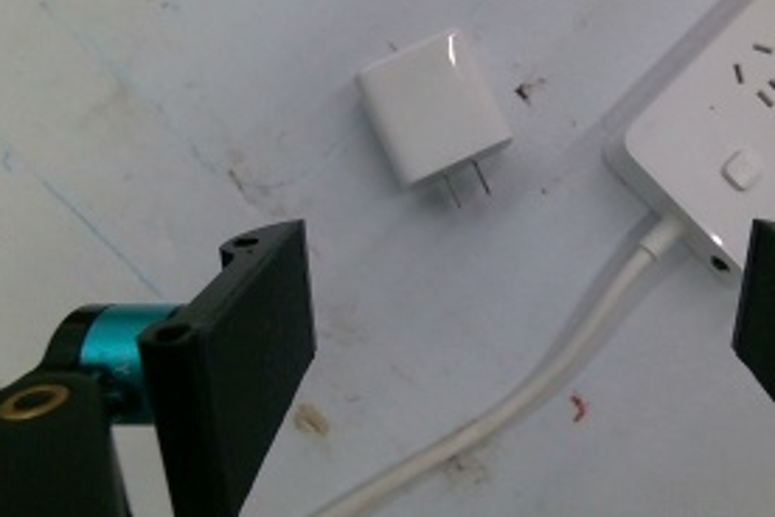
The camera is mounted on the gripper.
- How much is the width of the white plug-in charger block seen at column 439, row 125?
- approximately 0.045 m
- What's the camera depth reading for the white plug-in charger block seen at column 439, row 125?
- approximately 0.234 m
